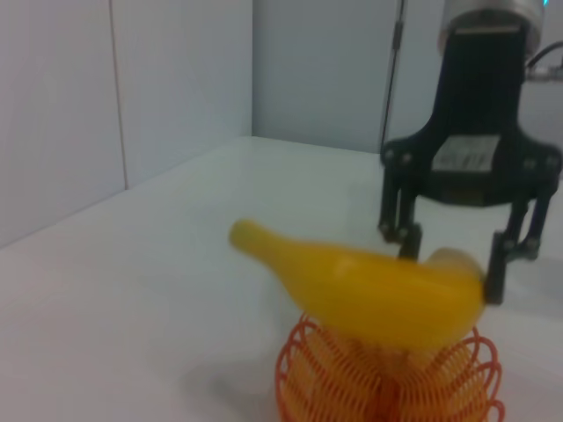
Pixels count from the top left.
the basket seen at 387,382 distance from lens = 35.5 centimetres
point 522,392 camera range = 39.7 centimetres
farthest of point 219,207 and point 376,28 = point 376,28
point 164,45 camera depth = 78.3 centimetres
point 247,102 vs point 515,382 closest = point 515,382
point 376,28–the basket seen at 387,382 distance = 75.0 centimetres
